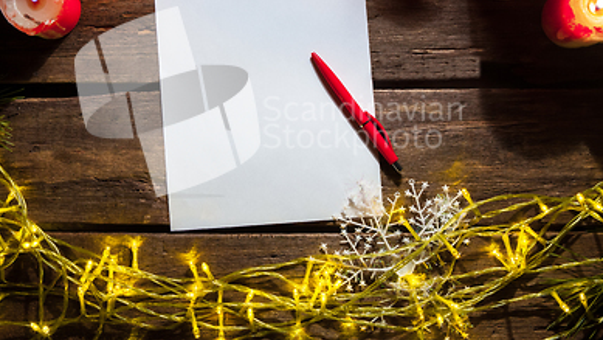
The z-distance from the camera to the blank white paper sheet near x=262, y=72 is 51.4cm.
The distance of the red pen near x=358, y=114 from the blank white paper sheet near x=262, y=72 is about 9.8cm.
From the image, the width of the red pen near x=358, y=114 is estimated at 1.4cm.
